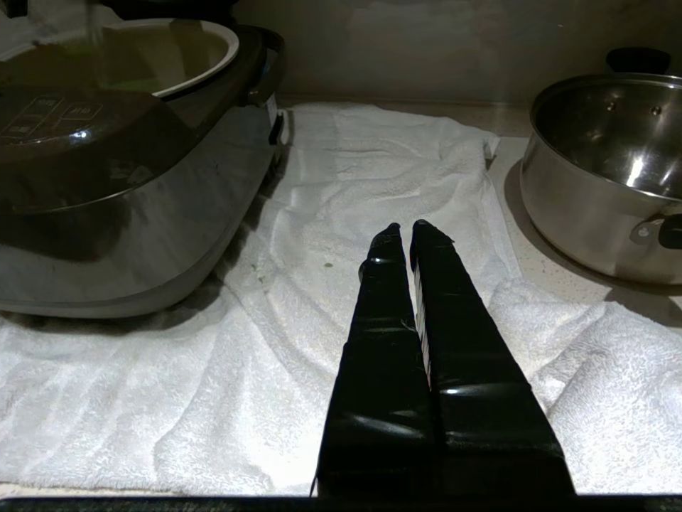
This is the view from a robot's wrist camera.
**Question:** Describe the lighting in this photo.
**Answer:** Dim and uneven, with bright reflections

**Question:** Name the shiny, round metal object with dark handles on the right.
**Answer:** A stainless steel pot

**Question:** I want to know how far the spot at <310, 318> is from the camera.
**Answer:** About 0.417 m

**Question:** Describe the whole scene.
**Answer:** A gripper with two black, tape-wrapped fingers reaches over a counter covered with rumpled white towelling. A bulky appliance that looks like a rice cooker sits on the left, and a shiny metal pot stands on the right. A few small green specks are scattered on the cloth.

